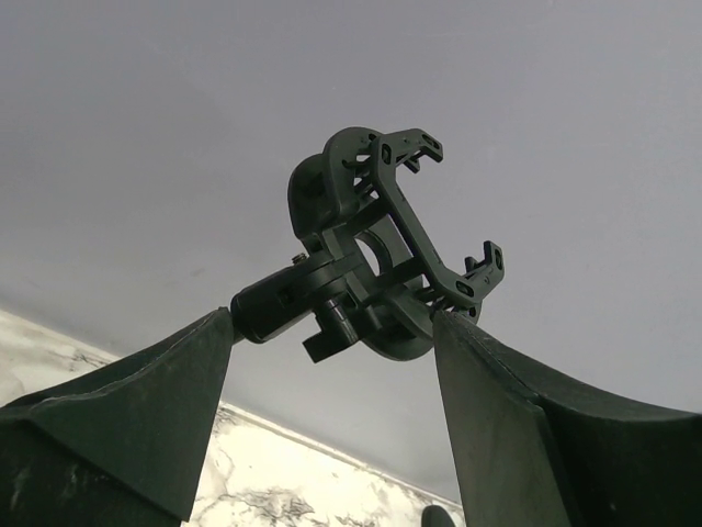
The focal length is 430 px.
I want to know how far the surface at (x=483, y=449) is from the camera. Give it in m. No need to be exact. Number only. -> 0.10
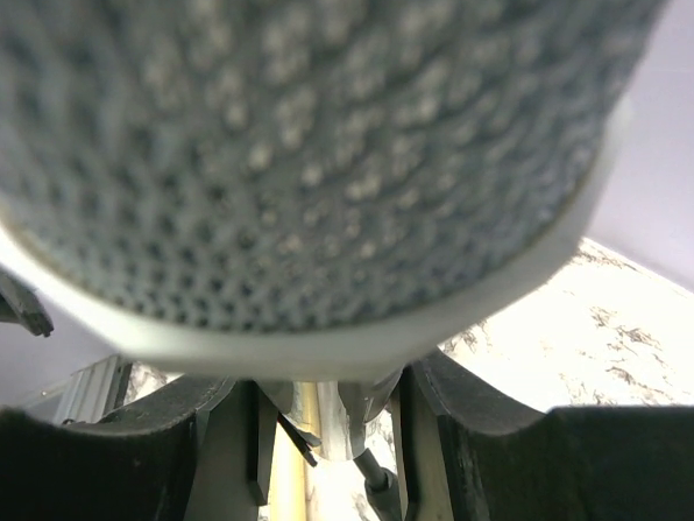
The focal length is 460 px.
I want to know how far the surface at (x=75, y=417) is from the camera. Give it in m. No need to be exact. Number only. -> 0.71
